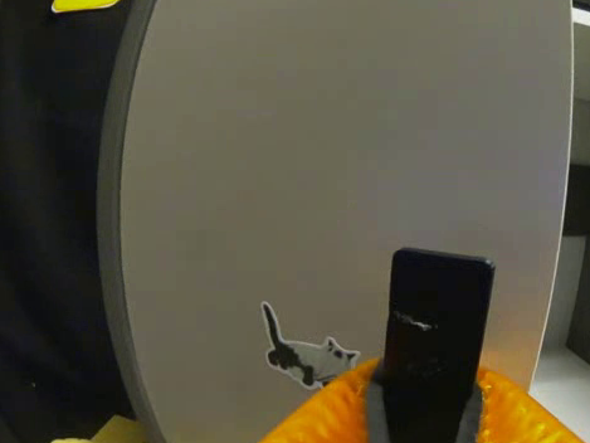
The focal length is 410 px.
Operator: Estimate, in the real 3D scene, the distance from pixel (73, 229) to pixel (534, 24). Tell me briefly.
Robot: I'd say 0.718 metres.
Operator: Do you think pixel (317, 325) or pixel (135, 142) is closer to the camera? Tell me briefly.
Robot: Going with pixel (317, 325).
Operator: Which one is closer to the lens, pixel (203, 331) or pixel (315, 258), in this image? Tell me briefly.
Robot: Pixel (315, 258), by the look of it.
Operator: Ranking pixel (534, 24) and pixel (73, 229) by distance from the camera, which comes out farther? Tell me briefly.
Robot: Pixel (73, 229) is further.
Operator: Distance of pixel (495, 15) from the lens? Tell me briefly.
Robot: Close to 0.119 metres.
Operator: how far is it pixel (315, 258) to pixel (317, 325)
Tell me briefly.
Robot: They're about 0.033 metres apart.
